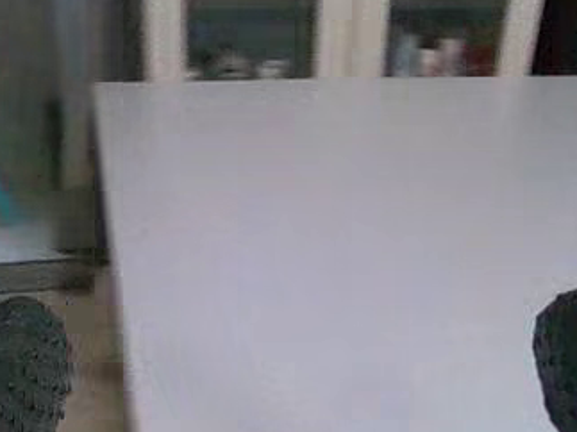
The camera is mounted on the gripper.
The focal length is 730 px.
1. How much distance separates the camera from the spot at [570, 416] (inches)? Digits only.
3.7
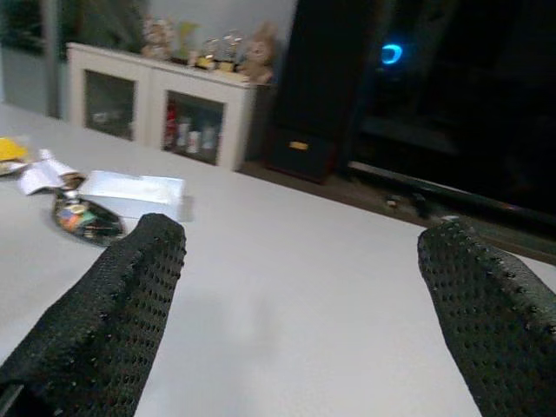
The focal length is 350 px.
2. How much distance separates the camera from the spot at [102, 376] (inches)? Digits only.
2.3
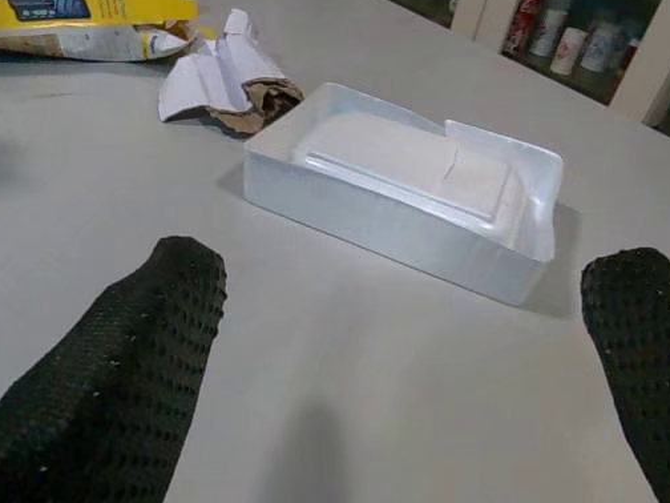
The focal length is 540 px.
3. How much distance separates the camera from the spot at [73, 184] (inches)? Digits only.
10.3
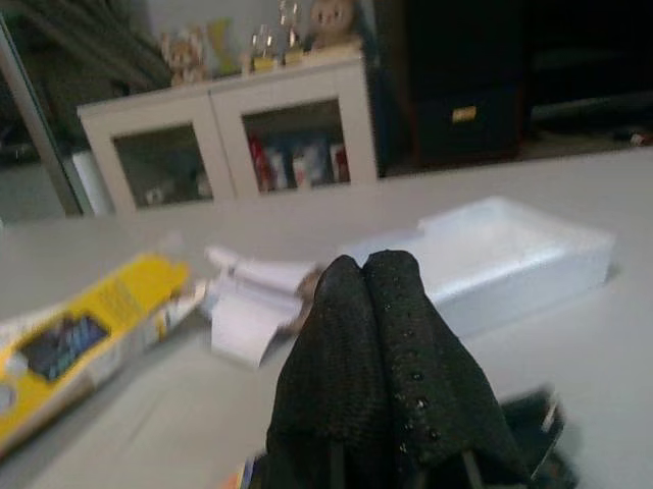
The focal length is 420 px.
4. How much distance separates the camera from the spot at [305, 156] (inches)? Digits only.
44.2
